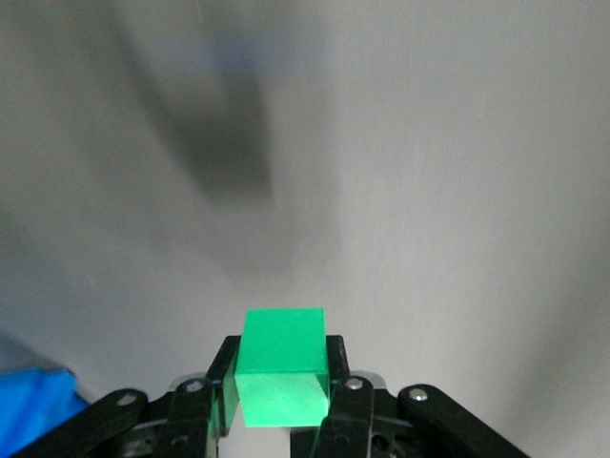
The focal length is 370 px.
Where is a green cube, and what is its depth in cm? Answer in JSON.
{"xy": [282, 367], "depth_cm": 13.6}
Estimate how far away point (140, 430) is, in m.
0.105
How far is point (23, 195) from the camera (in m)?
0.203
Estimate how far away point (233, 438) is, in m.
0.407
